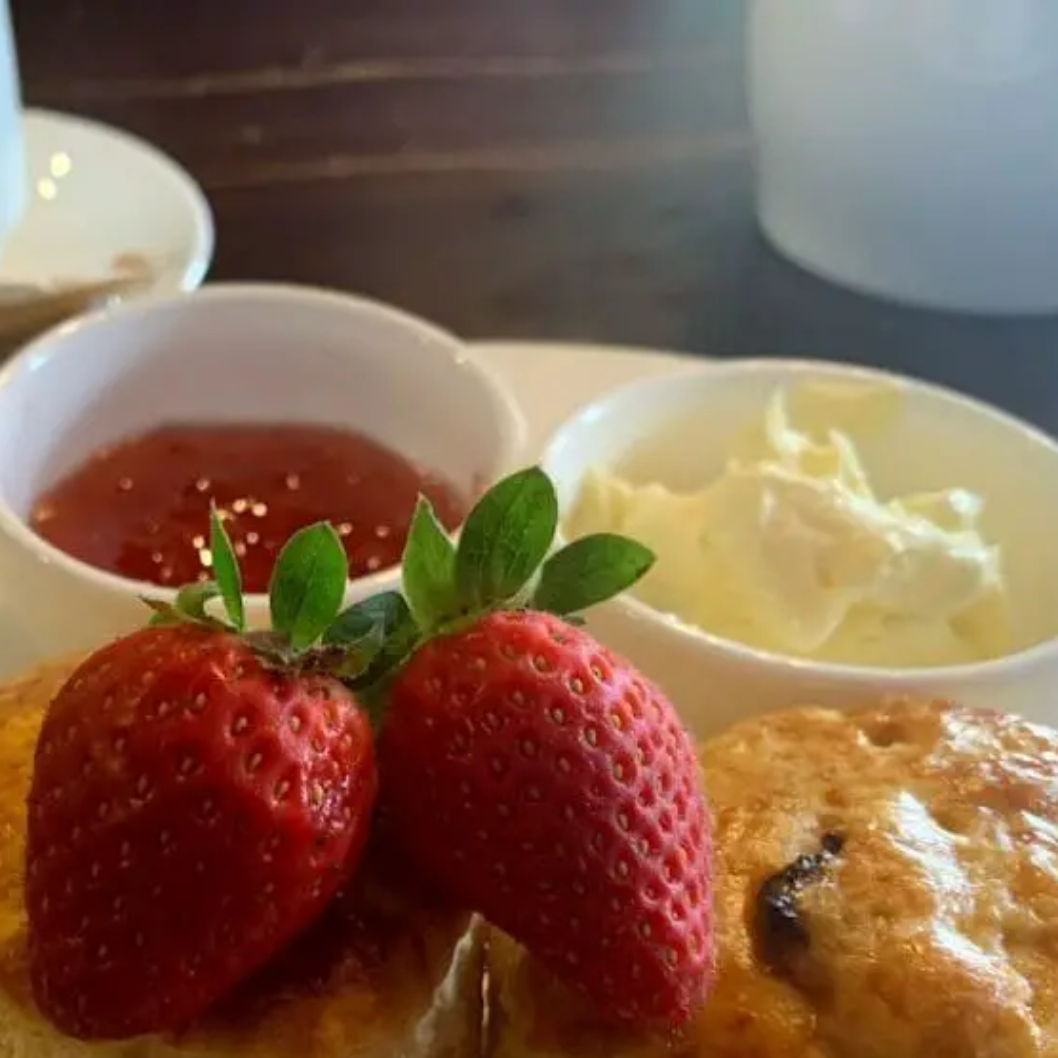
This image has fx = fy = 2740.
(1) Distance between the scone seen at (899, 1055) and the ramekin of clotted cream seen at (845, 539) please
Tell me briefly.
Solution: Estimated: 8.4 cm.
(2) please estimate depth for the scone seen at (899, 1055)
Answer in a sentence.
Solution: Its depth is about 24.3 cm.
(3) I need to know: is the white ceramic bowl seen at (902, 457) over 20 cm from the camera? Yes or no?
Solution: yes
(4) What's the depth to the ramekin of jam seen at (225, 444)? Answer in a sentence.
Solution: It's about 33.7 cm away.
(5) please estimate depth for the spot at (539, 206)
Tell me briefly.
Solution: 44.3 cm, roughly.
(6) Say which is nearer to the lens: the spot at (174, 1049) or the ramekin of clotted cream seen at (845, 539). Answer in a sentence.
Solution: The spot at (174, 1049) is closest.
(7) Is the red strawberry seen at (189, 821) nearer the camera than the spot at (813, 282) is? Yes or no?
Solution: yes
